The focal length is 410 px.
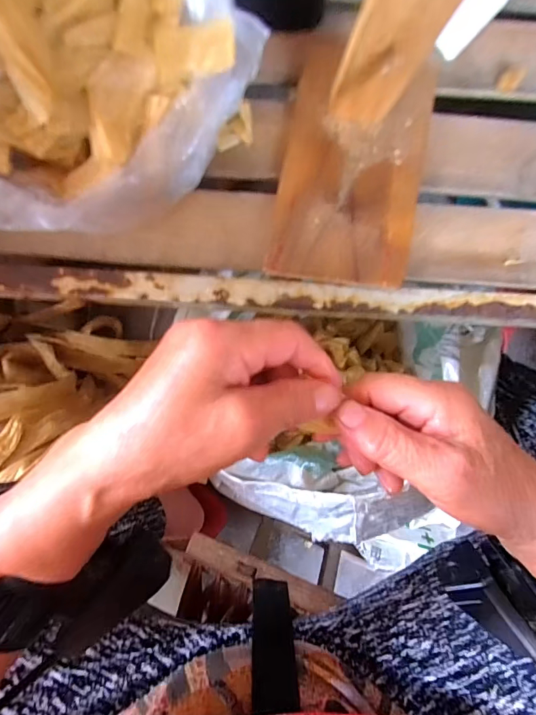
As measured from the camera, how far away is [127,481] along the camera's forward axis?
0.165m

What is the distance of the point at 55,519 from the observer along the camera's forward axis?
16.3cm

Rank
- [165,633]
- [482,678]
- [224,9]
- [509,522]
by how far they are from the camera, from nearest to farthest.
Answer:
[509,522] → [224,9] → [482,678] → [165,633]

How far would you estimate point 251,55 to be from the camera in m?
0.279

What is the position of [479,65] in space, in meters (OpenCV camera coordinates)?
(0.167, -0.231, 0.324)

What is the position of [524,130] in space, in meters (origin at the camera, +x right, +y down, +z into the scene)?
(0.194, -0.172, 0.310)

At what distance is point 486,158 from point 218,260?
21.8cm

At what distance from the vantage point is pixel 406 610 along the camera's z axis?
33.4 cm

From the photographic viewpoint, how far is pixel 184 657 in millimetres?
317

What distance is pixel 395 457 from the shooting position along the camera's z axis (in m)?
0.190

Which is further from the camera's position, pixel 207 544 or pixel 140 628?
pixel 207 544

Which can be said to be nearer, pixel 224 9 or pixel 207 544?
pixel 224 9

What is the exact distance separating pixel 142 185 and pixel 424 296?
0.720 feet

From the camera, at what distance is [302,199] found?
0.300 meters

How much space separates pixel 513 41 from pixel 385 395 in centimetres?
32.4

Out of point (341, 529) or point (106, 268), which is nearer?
point (106, 268)

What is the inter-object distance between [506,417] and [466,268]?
219mm

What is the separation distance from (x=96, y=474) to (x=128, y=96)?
9.19 inches

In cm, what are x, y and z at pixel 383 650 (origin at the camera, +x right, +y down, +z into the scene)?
(9.0, 22.8, 31.9)

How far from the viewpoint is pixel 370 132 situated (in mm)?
302

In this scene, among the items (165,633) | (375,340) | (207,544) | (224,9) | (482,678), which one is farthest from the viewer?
(375,340)

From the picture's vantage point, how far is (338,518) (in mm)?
421

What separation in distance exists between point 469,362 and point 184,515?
15.73 inches
